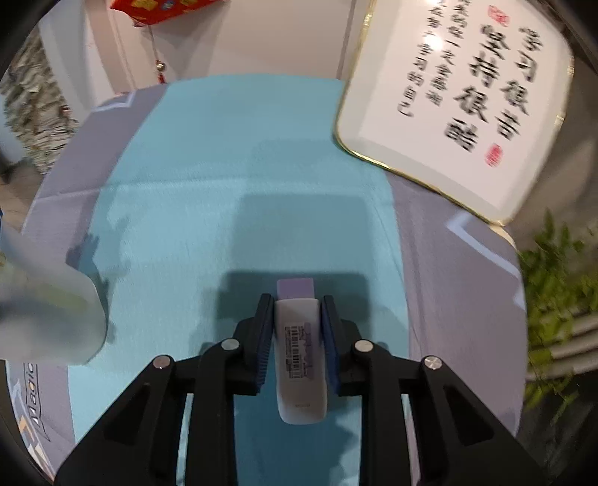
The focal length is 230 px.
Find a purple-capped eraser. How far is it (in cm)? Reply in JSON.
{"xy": [287, 287], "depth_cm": 11.5}
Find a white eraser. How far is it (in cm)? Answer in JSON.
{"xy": [302, 395], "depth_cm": 9.1}
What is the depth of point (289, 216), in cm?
15.0
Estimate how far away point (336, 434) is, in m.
0.097
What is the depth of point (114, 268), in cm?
12.4
